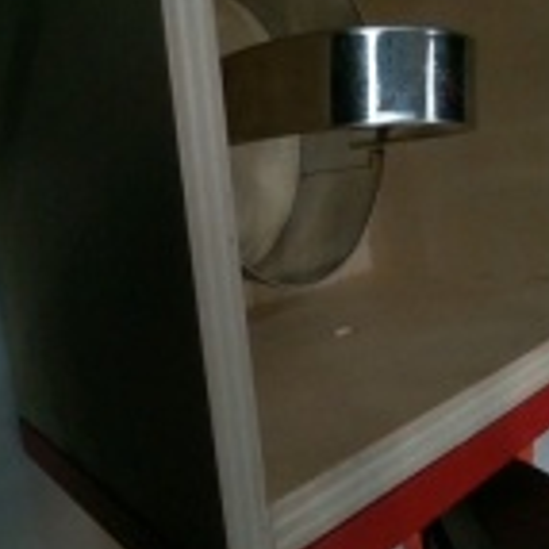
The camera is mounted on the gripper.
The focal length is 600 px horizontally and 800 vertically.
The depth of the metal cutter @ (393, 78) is 11.5 cm.
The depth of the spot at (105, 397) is 9.4 cm.
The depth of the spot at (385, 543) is 8.3 cm.
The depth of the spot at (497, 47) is 14.3 cm.
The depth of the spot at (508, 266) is 14.4 cm.
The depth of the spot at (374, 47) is 11.4 cm.
